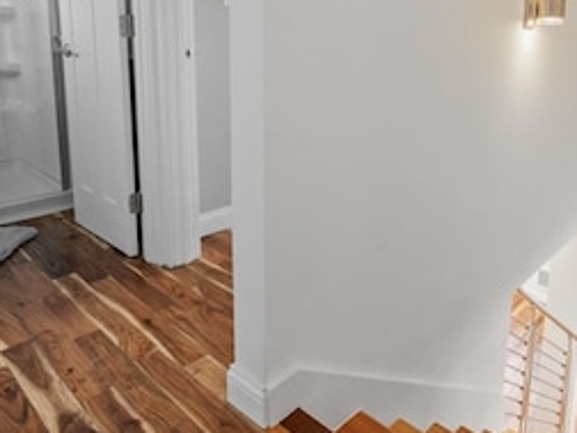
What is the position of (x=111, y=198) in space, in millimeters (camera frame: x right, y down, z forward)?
(-855, -121, 2561)

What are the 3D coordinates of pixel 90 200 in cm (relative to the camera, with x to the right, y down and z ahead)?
(-102, -12, 274)

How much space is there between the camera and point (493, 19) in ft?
6.52

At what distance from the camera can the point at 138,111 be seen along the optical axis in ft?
7.45

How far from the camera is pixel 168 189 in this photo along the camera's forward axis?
232cm

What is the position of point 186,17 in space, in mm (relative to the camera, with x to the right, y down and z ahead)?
(-437, -869, 2128)

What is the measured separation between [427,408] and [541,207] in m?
1.41

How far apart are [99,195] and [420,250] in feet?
5.24

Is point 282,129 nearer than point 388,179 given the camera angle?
Yes

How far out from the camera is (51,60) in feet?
10.5

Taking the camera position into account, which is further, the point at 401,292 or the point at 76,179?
the point at 76,179

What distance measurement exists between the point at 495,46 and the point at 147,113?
1.49m

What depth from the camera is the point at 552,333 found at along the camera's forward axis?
5.24 metres

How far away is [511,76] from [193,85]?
1.42m

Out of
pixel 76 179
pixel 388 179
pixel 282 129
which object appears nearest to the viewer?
pixel 282 129

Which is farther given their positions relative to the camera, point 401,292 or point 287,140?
point 401,292

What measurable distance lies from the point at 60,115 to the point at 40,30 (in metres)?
0.60

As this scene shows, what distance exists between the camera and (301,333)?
1551 mm

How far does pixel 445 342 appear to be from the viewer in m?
2.37

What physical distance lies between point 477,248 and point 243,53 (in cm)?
162

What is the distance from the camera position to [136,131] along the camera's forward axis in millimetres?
2333

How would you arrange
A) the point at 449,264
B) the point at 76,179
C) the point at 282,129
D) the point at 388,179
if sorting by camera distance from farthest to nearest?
the point at 76,179, the point at 449,264, the point at 388,179, the point at 282,129

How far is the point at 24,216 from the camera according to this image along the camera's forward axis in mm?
3016
